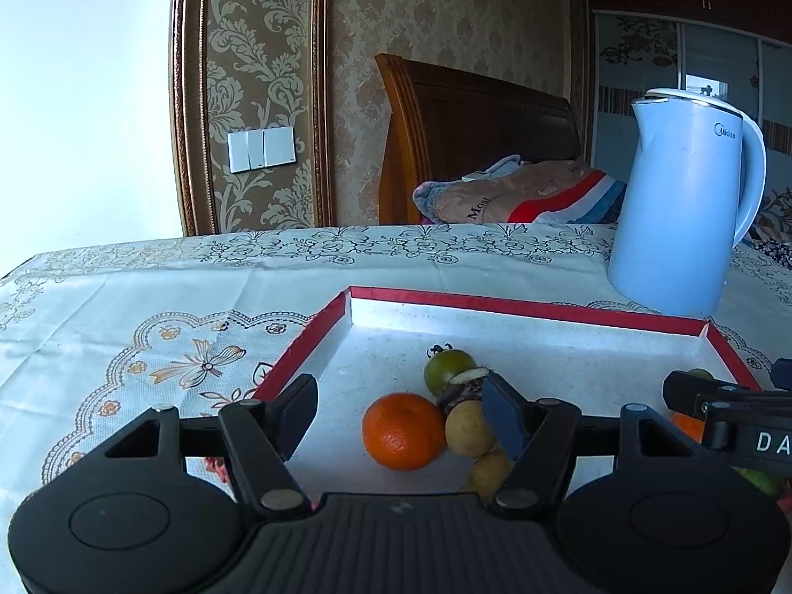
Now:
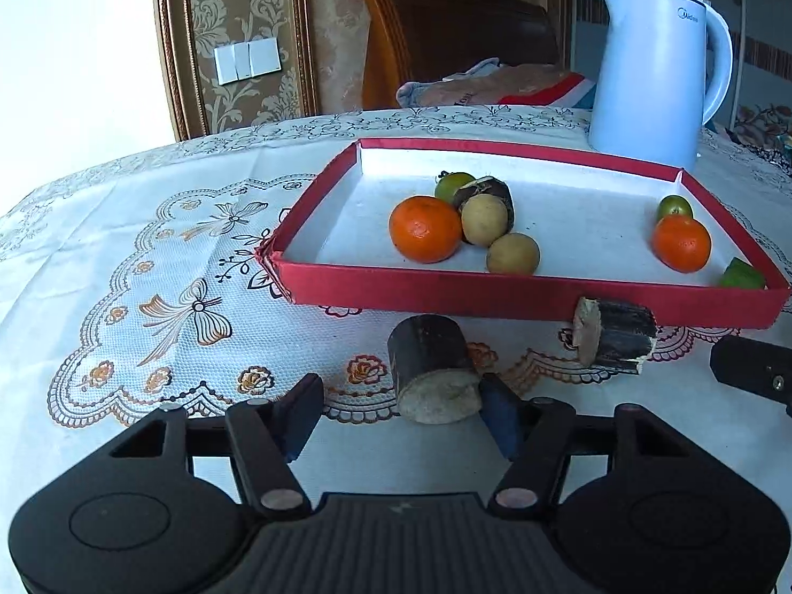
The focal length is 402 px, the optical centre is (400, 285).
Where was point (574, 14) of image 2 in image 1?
[596, 104]
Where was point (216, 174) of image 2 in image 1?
[203, 295]
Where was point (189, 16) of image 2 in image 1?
[205, 97]
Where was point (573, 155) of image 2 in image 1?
[587, 313]
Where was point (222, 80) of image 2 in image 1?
[233, 168]
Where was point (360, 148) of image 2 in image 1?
[350, 298]
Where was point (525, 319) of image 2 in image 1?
hidden
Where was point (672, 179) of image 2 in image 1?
[696, 333]
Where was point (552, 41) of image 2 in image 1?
[574, 134]
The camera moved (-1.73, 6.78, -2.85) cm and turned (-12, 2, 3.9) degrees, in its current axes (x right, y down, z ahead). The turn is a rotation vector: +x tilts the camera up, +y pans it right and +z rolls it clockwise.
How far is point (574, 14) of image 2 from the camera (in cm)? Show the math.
Match in image 1: (596, 104)
Lens distortion: too large to triangulate
Depth: about 269.3 cm
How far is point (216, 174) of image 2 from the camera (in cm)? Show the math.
Match in image 1: (203, 295)
Lens distortion: too large to triangulate
Depth: about 39.8 cm
